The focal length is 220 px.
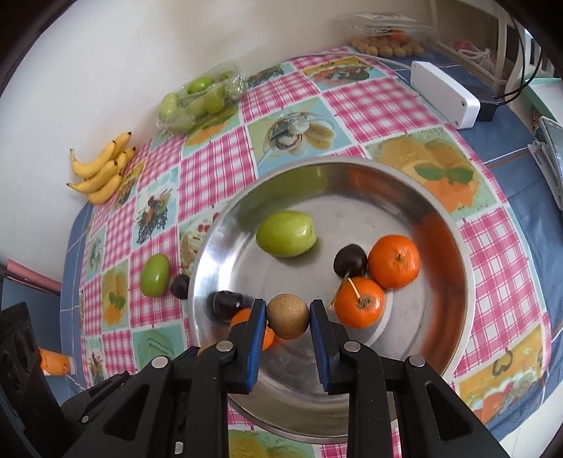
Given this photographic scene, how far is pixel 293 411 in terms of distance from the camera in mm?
138

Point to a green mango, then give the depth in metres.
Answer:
(286, 233), 0.170 metres

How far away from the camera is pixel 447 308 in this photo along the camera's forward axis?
0.411 ft

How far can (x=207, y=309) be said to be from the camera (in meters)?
0.19

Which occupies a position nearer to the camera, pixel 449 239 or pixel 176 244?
pixel 449 239

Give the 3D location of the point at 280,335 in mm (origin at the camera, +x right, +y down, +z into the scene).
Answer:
(-3, 49, 115)

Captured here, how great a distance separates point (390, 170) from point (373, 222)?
49 mm

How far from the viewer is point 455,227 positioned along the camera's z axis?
12.4 cm

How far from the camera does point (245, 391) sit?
0.07m

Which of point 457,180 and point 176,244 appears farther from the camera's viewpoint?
point 176,244

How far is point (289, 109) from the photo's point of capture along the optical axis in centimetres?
26.6

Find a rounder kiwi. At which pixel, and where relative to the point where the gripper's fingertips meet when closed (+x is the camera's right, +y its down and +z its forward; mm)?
(288, 316), offset (0, 0, -17)

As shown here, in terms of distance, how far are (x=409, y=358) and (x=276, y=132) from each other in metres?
0.28

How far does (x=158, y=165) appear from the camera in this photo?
0.34 meters

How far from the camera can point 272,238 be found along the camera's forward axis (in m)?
0.18

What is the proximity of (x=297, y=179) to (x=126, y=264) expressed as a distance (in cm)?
30.9

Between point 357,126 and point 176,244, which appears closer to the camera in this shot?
point 357,126

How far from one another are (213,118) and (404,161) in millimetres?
331

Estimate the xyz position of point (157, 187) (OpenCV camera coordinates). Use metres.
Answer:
(-0.223, -0.107, 0.319)

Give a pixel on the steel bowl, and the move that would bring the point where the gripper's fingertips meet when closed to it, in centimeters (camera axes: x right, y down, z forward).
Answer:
(454,226), offset (12.5, -5.3, -0.5)
